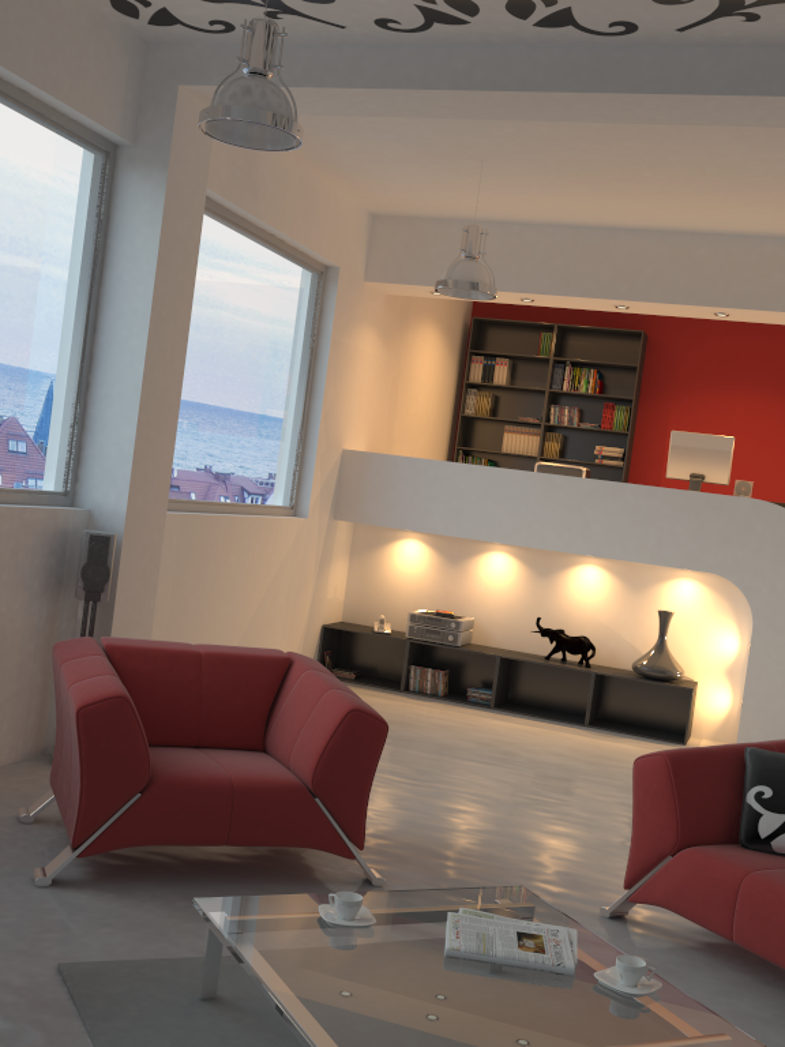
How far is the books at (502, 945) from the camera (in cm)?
332.0
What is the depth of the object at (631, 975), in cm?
314.9
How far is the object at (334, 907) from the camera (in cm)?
335.9
